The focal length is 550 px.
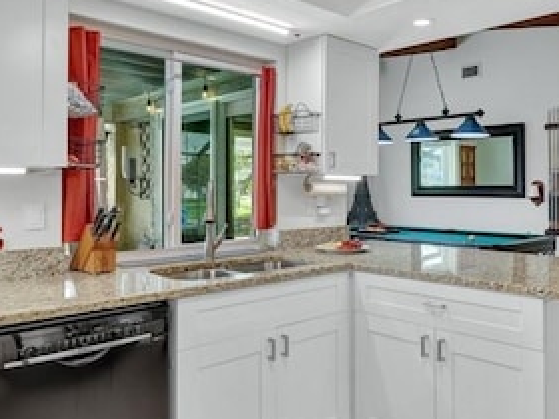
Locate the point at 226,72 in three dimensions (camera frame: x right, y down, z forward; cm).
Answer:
(-33, -90, 360)

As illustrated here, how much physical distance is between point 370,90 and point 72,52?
76.3 inches

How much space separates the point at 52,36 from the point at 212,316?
1357 mm

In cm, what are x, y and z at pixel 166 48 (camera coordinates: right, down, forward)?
(-63, -94, 320)

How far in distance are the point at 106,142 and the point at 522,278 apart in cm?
223

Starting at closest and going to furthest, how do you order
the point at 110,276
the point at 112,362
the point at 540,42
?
the point at 112,362 → the point at 110,276 → the point at 540,42

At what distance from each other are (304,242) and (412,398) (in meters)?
1.41

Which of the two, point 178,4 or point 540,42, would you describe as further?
point 540,42

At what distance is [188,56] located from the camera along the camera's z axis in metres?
3.30

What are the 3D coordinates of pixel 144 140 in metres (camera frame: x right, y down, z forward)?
(-0.77, -0.41, 3.29)

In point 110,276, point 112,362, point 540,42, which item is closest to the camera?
point 112,362

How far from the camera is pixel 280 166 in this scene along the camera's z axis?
3561 millimetres

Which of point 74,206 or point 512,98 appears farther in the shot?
point 512,98

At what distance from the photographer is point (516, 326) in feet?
6.99

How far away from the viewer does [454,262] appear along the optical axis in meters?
2.80

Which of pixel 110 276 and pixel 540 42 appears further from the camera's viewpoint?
pixel 540 42

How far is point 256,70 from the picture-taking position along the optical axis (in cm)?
362

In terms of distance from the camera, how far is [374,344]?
2758 millimetres

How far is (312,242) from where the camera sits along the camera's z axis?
12.4 ft

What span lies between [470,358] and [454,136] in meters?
4.30

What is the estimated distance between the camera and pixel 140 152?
130 inches

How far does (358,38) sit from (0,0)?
6.90ft

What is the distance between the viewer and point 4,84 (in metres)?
2.28
